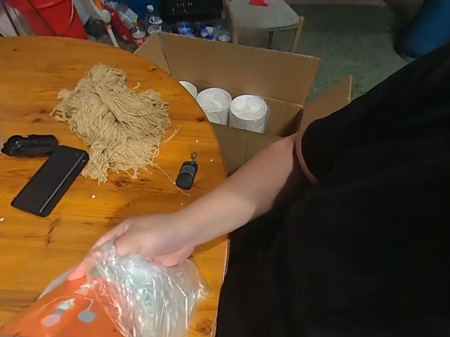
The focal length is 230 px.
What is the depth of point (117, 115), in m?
0.518
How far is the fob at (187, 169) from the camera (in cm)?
50.6
